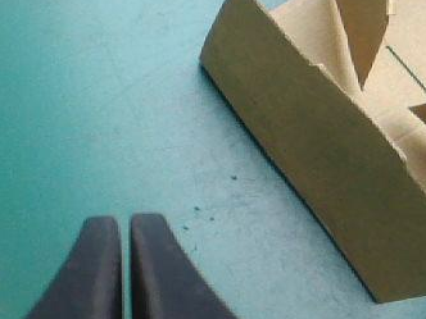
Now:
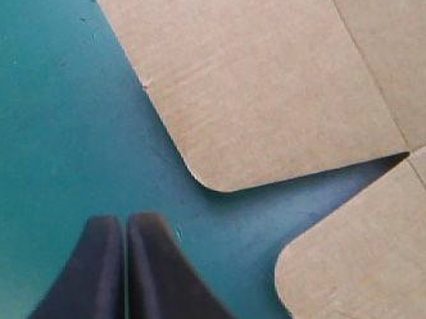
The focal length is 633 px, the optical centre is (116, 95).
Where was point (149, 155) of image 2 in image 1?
out of view
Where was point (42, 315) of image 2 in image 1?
on the gripper
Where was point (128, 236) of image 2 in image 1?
on the gripper
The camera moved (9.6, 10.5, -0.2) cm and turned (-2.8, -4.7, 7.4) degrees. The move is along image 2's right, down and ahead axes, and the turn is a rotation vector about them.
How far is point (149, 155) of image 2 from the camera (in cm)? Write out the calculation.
Same point in image 1: out of view, so can't triangulate
Depth by eye ≈ 34.4 cm
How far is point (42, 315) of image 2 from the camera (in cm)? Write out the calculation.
Same point in image 1: it moves with the camera, so can't triangulate
Depth by eye ≈ 8.3 cm
